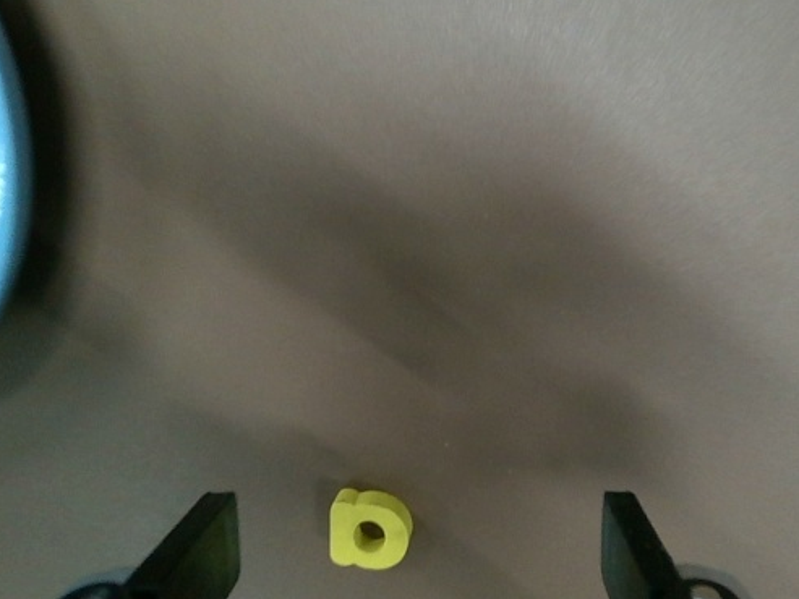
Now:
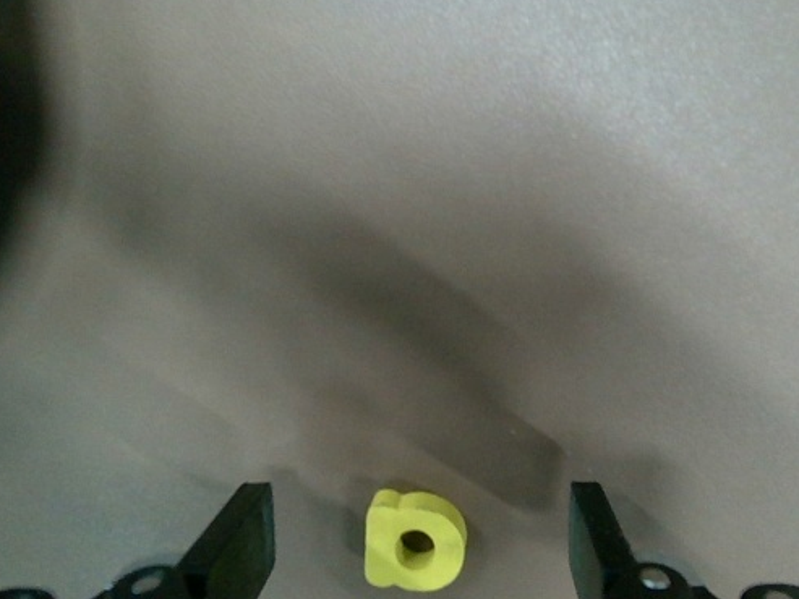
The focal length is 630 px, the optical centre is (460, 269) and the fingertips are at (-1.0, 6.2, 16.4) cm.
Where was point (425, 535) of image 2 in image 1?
[377, 526]
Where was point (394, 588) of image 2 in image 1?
[354, 566]
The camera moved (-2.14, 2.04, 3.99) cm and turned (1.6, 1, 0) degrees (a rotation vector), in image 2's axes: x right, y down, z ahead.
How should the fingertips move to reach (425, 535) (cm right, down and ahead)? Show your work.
Match in image 1: (377, 526)
Lens distortion: small
Corrected for the turn = (377, 526) rotated by (-1.6, -1, 0) degrees = (365, 547)
Disparity in x = 365 - 425 = -60 px
Pixels from centre = 365 - 460 = -95 px
Depth = (focal length * move right - pixels from centre * move ahead) / disparity = (630 * (-2.14) - (-95) * 3.99) / (-60) = (-1348.2 - (-379.05)) / (-60) = -969.15 / (-60) = 16.2 cm
Right of the camera = (x - centre x) * depth / focal length = (425 - 460) * 16.2 / 630 = -0.9 cm
Down from the camera = (y - centre y) * depth / focal length = (535 - 269) * 16.2 / 630 = 6.8 cm
From the fingertips = (right, down, depth) - fingertips = (-0.9, 6.8, 16.2) - (-1.0, 6.2, 16.4) = (0.1, 0.6, -0.2) cm
Between the fingers? yes
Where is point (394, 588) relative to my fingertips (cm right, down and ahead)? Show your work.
Match in image 1: (354, 566)
Lens distortion: small
Corrected for the turn = (354, 566) rotated by (-1.6, -1, 0) degrees = (341, 589)
Disparity in x = 341 - 394 = -53 px
Pixels from centre = 341 - 460 = -119 px
Depth = (focal length * move right - pixels from centre * move ahead) / disparity = (630 * (-2.14) - (-119) * 3.99) / (-53) = (-1348.2 - (-474.81)) / (-53) = -873.39 / (-53) = 16.5 cm
Right of the camera = (x - centre x) * depth / focal length = (394 - 460) * 16.5 / 630 = -1.7 cm
Down from the camera = (y - centre y) * depth / focal length = (588 - 269) * 16.5 / 630 = 8.4 cm
From the fingertips = (right, down, depth) - fingertips = (-1.7, 8.4, 16.5) - (-1.0, 6.2, 16.4) = (-0.7, 2.2, 0.1) cm
Between the fingers? no
